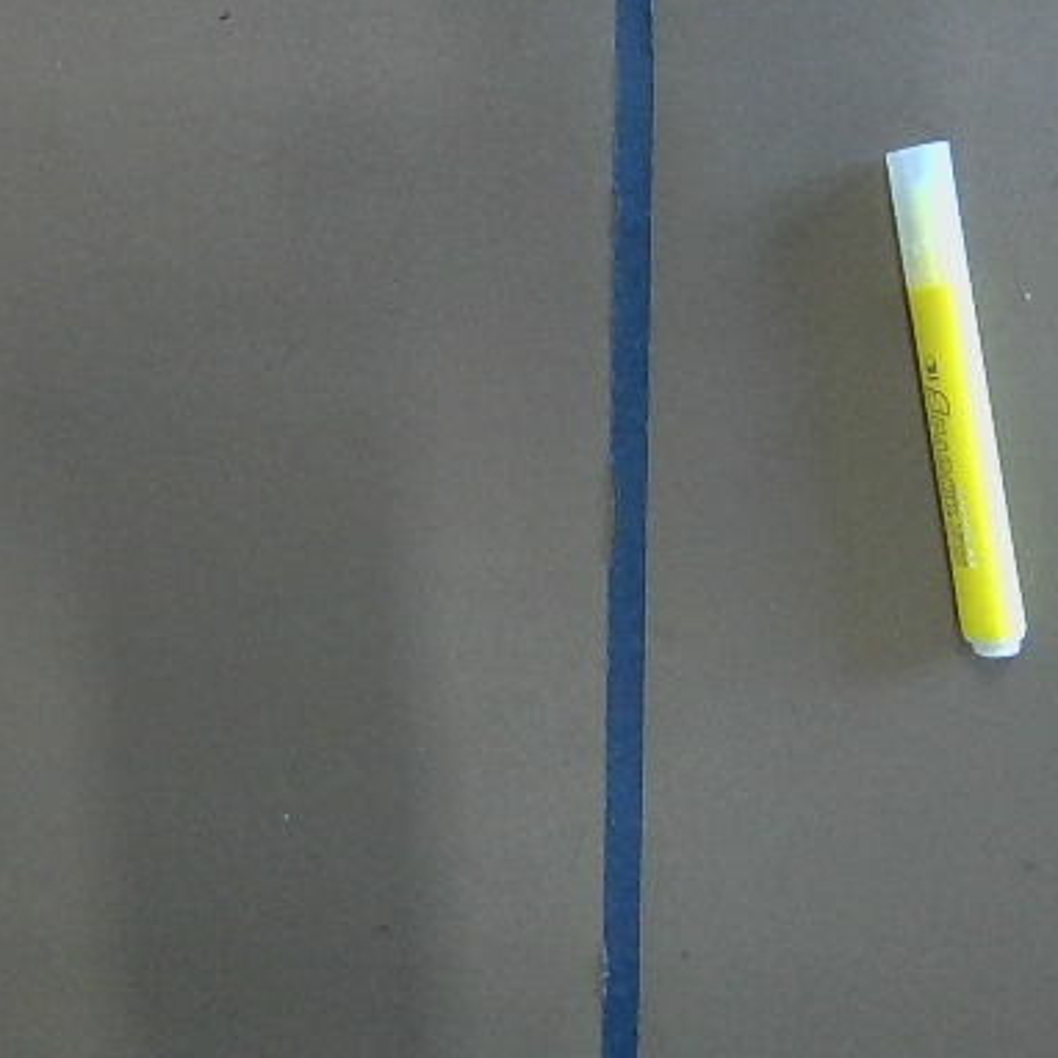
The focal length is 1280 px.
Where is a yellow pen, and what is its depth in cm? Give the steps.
Position in the image: (920, 173)
Edge pixels: (916, 148), (997, 657)
Size in pixels = √((997 − 916)² + (657 − 148)²) = 515 px
Real size ≈ 13.3 cm
Depth = focal length × real size ÷ size in pixels = 1280 × 13.3 ÷ 515 = 33.1 cm
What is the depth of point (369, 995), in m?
0.357
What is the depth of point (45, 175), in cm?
34.8
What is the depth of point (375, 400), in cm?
34.6
